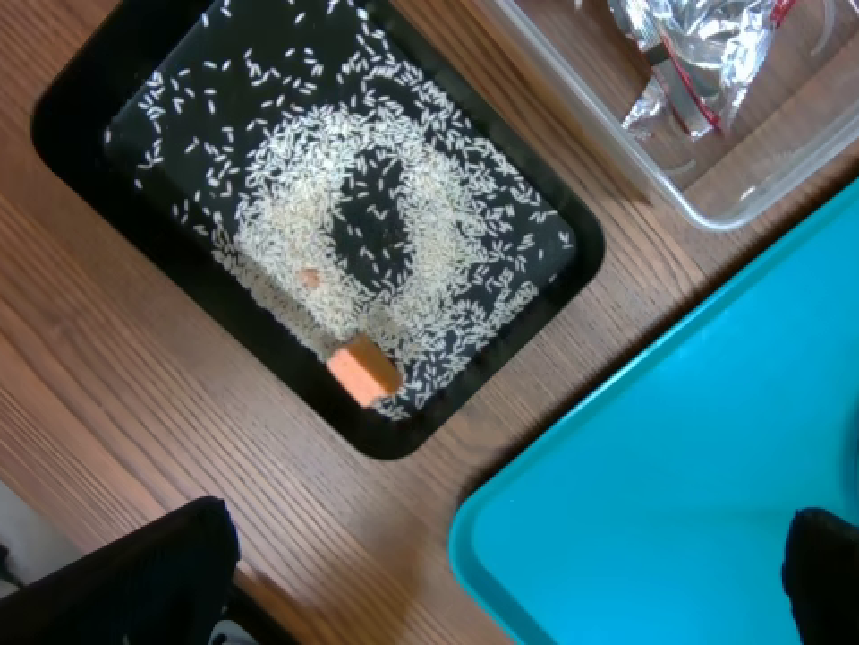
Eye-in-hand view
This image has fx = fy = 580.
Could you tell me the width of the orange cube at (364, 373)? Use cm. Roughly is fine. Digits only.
4
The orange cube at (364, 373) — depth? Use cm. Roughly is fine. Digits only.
32
